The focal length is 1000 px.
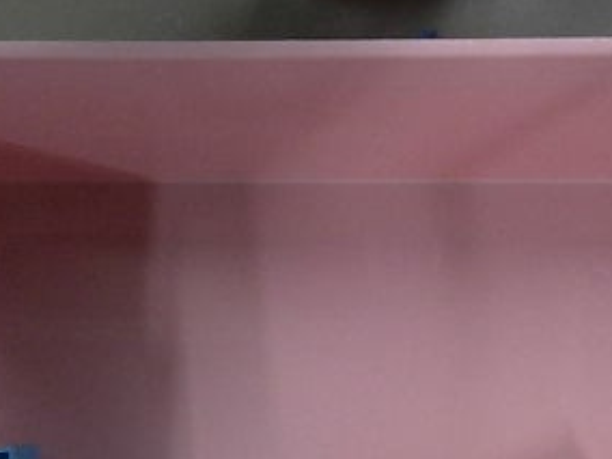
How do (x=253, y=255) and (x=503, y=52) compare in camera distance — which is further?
(x=253, y=255)

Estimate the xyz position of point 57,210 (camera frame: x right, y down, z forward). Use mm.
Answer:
(-84, -6, 343)

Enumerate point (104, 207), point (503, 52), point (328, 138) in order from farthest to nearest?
point (104, 207) → point (328, 138) → point (503, 52)

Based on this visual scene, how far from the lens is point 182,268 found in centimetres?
33.5

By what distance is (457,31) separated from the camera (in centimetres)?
34.2

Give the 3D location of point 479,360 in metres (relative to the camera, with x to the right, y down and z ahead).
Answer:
(0.056, 0.043, 0.319)

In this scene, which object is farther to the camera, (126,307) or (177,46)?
(126,307)

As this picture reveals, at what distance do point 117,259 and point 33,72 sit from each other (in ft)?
0.315

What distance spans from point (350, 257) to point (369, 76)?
3.63 inches

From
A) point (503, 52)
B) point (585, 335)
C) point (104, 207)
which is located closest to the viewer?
point (503, 52)

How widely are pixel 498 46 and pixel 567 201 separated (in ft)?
0.344

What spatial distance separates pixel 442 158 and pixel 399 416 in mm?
84

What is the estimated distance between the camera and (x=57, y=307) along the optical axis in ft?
1.103

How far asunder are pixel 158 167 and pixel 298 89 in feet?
0.280

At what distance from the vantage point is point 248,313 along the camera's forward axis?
1.081ft

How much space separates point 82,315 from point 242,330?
0.176ft

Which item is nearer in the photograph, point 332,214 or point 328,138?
point 328,138

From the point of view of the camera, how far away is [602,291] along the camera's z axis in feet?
1.049

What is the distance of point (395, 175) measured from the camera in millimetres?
329

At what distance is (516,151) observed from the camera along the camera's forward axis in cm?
30.3

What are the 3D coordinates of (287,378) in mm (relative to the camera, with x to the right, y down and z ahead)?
(-6, 48, 324)

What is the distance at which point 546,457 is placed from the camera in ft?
1.021

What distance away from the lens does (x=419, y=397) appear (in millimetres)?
319
